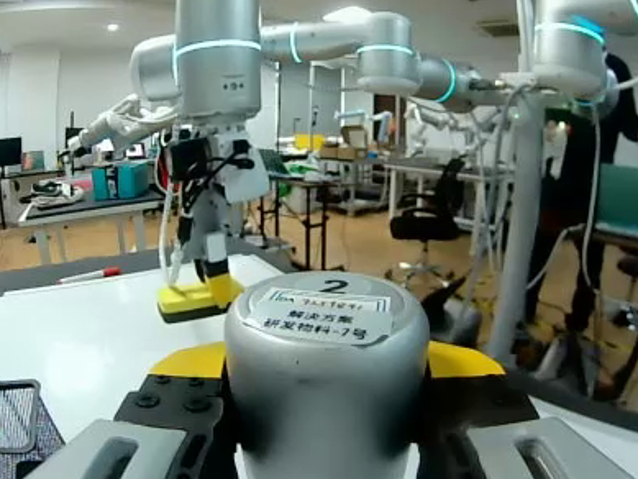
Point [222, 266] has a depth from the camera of 14.6 inches.
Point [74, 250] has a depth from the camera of 110.0 inches.
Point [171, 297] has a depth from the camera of 14.8 inches.
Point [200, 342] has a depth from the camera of 17.5 inches.
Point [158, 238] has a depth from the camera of 129.3 inches.
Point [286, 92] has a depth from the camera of 188.6 inches.
